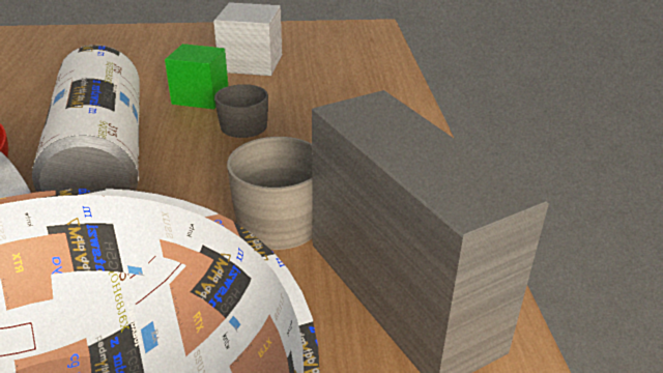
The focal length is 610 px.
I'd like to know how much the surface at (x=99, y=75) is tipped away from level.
17 deg
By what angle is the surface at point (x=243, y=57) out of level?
90 deg
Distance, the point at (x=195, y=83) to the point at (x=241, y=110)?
6.0 centimetres
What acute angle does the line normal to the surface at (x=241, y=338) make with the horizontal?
41 deg
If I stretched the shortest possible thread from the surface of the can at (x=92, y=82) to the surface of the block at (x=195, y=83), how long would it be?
2.0 centimetres
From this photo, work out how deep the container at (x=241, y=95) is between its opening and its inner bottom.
2.0 centimetres
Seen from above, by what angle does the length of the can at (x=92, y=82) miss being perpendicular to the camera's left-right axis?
15 deg
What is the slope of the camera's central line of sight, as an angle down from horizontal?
35 deg
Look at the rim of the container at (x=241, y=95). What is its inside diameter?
3.4 centimetres
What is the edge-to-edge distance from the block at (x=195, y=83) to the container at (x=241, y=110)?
1.7 centimetres
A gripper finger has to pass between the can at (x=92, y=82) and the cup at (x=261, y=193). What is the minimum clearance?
5.3 centimetres
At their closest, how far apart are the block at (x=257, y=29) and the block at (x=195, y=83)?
3.3 centimetres
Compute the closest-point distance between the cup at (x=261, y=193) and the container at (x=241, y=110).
7.1 centimetres
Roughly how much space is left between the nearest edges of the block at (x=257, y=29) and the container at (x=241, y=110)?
6.7 centimetres
